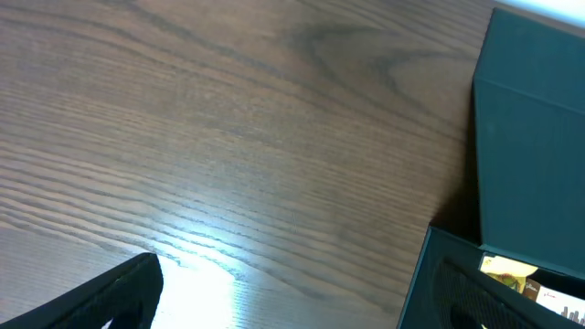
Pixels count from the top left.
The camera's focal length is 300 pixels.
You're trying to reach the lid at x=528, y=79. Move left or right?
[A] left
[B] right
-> [B] right
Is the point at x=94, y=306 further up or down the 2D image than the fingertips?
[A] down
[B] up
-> [A] down
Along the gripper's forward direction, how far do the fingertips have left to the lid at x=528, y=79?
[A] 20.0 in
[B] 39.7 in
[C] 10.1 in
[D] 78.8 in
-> [C] 10.1 in
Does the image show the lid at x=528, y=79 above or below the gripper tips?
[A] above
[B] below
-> [A] above
